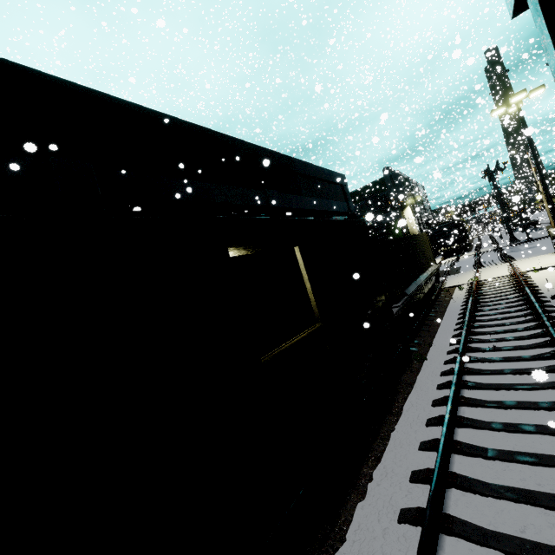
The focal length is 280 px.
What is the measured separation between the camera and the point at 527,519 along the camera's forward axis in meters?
3.39

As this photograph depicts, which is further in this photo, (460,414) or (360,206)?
(360,206)

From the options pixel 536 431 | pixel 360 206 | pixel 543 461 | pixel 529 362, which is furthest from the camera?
pixel 360 206

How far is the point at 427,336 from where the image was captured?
1107 centimetres

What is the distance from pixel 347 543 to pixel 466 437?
2.80m

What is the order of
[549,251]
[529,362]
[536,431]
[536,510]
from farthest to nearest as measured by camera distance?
[549,251] > [529,362] > [536,431] > [536,510]

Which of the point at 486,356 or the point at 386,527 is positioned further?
the point at 486,356

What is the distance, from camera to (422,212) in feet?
171

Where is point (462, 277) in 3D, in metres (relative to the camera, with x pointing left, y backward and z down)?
(-13.94, -20.89, 0.03)

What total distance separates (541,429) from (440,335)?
6.51 metres

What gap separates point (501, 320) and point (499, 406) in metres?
6.12

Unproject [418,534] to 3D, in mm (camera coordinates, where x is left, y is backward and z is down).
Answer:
(-1820, -3584, 3321)

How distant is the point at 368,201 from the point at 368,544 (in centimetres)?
2431

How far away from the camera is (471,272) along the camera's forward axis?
2198 centimetres

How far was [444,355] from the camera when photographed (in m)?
8.75

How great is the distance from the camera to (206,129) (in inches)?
467

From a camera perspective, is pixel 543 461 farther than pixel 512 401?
No

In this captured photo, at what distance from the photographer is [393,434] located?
232 inches

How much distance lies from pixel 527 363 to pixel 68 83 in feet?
47.0

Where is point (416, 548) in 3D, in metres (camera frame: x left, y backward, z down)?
(-1.72, -3.43, 3.35)

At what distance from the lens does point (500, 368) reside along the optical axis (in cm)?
693

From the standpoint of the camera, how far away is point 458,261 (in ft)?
108

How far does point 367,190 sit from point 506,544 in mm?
43262
